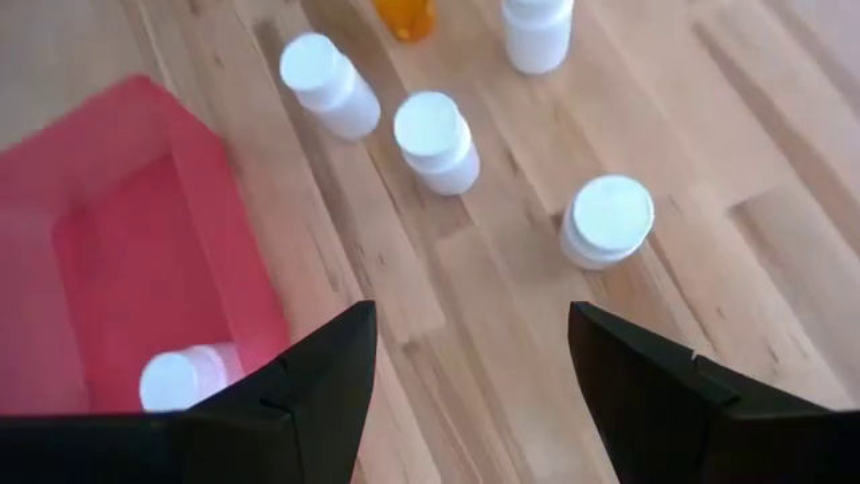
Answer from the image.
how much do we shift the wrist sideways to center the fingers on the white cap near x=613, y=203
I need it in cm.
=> Right by 7.1 cm
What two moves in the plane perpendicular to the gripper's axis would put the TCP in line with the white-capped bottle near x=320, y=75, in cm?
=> Left by 7.6 cm, then up by 5.7 cm
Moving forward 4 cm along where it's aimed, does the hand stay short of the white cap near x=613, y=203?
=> Yes
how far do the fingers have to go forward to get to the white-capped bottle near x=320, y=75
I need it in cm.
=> 16.8 cm
